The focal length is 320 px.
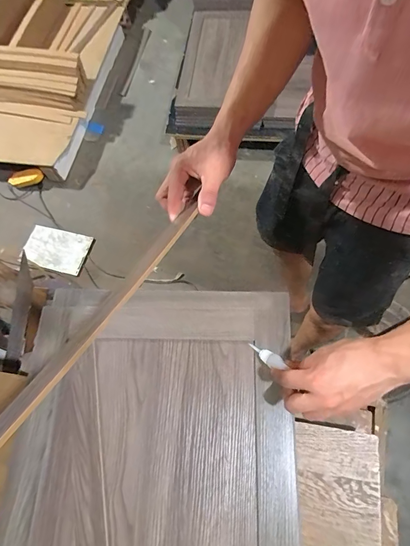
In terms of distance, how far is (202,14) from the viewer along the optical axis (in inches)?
64.23

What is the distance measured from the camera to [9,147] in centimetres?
161.2

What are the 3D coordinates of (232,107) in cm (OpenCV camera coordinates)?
(3.6, -21.4, 42.5)

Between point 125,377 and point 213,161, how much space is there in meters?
0.325

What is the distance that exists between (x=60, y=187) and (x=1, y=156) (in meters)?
0.304

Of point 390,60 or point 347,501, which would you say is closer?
point 390,60

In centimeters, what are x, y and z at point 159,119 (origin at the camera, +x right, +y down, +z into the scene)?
(-25.5, -85.4, 183.1)

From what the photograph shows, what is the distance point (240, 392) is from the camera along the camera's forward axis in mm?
440

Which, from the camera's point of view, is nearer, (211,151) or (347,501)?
(211,151)

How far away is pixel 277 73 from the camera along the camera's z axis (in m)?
0.424

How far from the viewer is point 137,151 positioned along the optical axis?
175.9 centimetres

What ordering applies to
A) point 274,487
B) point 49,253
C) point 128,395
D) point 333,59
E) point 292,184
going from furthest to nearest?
point 49,253 → point 292,184 → point 128,395 → point 274,487 → point 333,59

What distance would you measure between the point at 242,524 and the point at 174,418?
15.1 cm

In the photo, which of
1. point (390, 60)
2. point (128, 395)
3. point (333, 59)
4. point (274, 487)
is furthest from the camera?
point (128, 395)

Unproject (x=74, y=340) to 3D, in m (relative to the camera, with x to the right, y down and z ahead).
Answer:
(-0.119, 0.062, 0.288)

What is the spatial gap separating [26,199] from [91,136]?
0.487 meters

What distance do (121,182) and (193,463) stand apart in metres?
1.506

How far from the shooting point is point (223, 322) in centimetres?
48.3

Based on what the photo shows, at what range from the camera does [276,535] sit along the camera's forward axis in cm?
36.9

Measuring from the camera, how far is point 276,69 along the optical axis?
42.1cm

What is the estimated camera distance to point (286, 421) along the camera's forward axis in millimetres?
416

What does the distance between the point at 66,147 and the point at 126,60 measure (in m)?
0.772

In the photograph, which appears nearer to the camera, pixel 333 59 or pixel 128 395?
pixel 333 59
